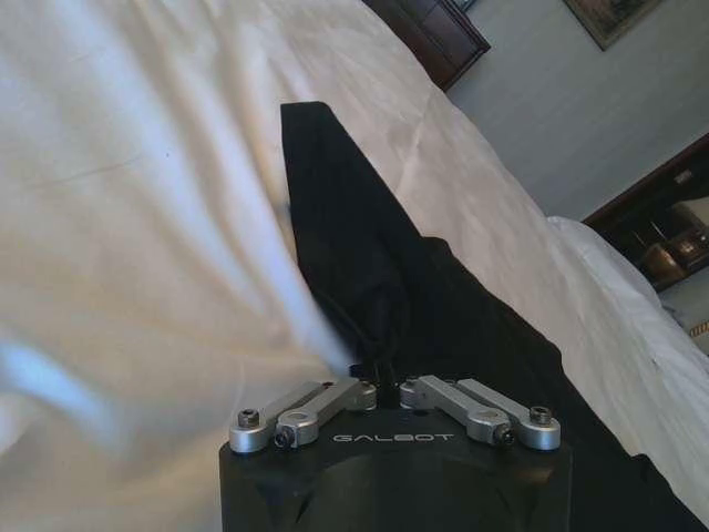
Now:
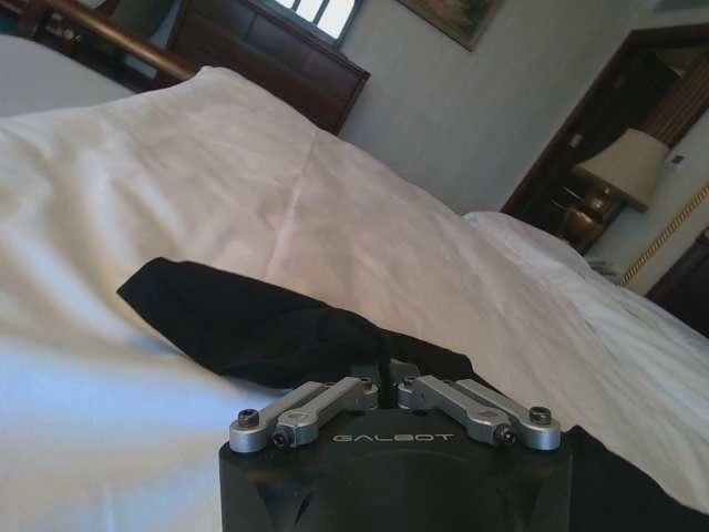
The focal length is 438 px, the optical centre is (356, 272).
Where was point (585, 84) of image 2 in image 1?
out of view
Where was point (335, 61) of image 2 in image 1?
[458, 23]
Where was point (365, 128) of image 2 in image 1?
[465, 101]
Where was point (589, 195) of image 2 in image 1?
[681, 237]
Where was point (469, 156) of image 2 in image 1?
[562, 161]
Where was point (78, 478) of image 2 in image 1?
[238, 318]
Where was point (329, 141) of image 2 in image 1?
[443, 98]
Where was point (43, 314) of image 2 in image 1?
[214, 154]
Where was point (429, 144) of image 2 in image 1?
[525, 137]
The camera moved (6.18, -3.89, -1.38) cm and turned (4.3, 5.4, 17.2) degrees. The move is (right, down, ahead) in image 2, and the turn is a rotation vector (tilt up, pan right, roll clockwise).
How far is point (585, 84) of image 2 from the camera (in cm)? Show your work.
Same point in image 1: out of view, so can't triangulate
Depth ≈ 332.4 cm
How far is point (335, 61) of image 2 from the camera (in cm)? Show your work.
Same point in image 1: (458, 23)
Lens distortion: small
Corrected for the turn = (458, 23) rotated by (-4.3, -5.4, -17.2) degrees = (344, 55)
Disparity in x = 344 − 335 = 9 px, too small to triangulate
Depth ≈ 269.4 cm
